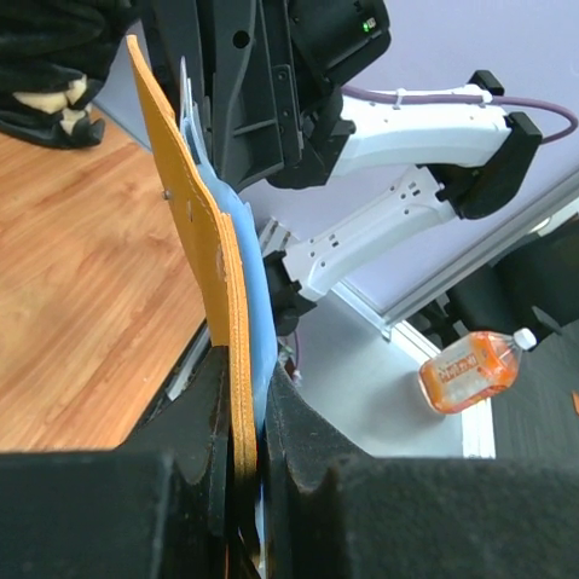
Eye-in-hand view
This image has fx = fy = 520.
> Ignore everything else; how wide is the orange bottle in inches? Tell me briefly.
That'd be about 4.1 in.
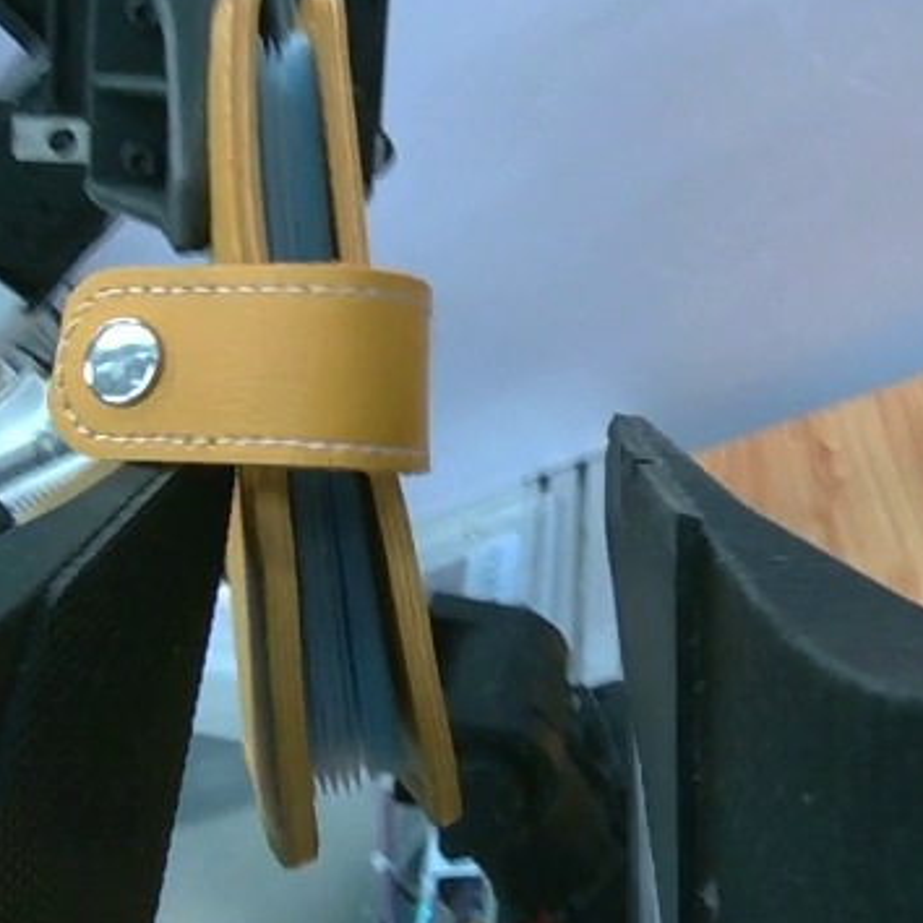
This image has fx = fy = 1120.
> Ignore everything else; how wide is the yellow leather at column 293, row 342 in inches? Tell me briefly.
That'd be about 0.8 in.
